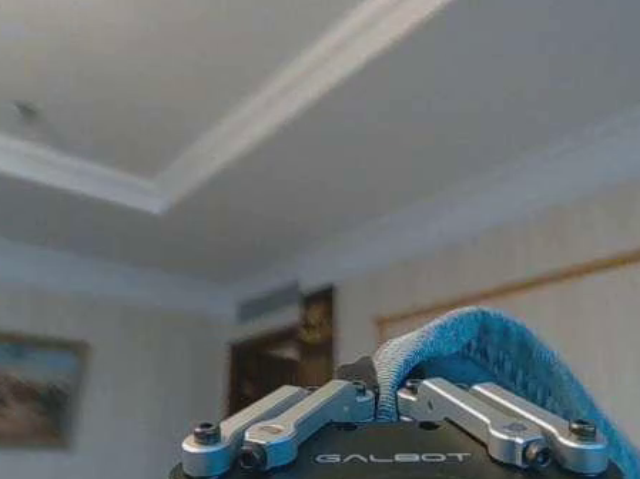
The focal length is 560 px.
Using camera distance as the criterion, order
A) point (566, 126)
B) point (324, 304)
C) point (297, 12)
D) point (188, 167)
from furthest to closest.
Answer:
point (324, 304) > point (188, 167) > point (566, 126) > point (297, 12)

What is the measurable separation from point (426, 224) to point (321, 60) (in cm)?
113.0

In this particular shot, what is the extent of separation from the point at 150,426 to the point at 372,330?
5.328ft

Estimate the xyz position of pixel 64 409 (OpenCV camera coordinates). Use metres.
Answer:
(-1.450, 0.971, 3.243)

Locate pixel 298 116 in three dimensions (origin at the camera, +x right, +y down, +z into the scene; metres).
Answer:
(-0.077, -0.457, 2.091)

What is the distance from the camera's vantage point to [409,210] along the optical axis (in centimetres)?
280.6

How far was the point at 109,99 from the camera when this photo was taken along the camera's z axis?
220.2cm

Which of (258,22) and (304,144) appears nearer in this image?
(258,22)

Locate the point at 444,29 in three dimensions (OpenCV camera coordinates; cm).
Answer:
(37.2, -63.0, 166.6)

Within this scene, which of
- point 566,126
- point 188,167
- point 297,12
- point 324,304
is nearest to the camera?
point 297,12

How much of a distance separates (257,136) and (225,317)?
2.121m

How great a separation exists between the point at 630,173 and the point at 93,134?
2.166 metres

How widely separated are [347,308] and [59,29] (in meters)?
1.910

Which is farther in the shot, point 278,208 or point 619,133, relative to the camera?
point 278,208

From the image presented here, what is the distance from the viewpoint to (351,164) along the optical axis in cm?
244.3

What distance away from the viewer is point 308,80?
1.987m

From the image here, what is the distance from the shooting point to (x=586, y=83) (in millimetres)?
1889

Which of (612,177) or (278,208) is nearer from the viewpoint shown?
(612,177)

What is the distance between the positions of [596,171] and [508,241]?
0.451 meters

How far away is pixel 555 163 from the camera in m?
2.269

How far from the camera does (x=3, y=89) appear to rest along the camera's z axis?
215.0cm

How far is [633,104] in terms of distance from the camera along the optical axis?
199.4 cm

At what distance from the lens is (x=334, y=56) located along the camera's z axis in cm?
188.9
